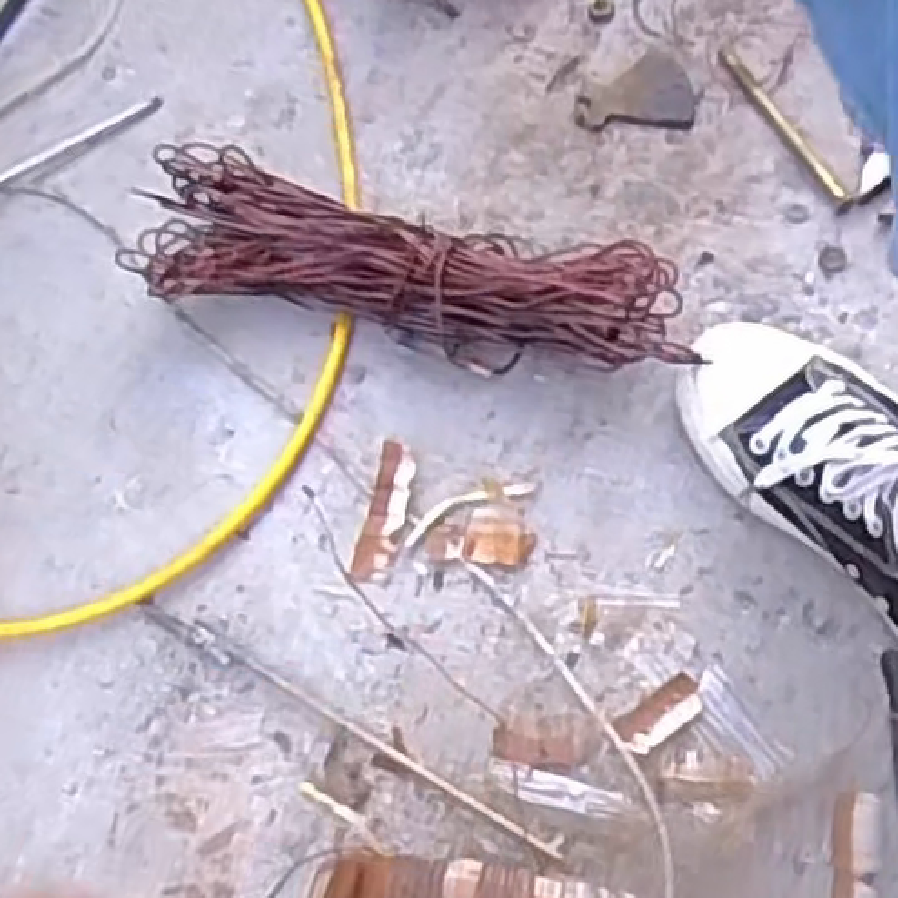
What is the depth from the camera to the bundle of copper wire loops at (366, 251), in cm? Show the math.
Edges: (119, 251), (698, 361)
Physical span across the view ≈ 33.9 cm
Span in pixels = √((698 − 119)² + (361 − 251)²) = 589 px
Focal length ≈ 1220 px
Depth = focal length × physical span / span in pixels = 1220 × 33.9 / 589 = 70.2 cm
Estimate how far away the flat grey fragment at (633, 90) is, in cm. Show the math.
Edges: (575, 103), (698, 103)
Physical span across the view ≈ 7.9 cm
Span in pixels = 698 − 575 = 123 px
Depth = focal length × physical span / span in pixels = 1220 × 7.9 / 123 = 78.4 cm
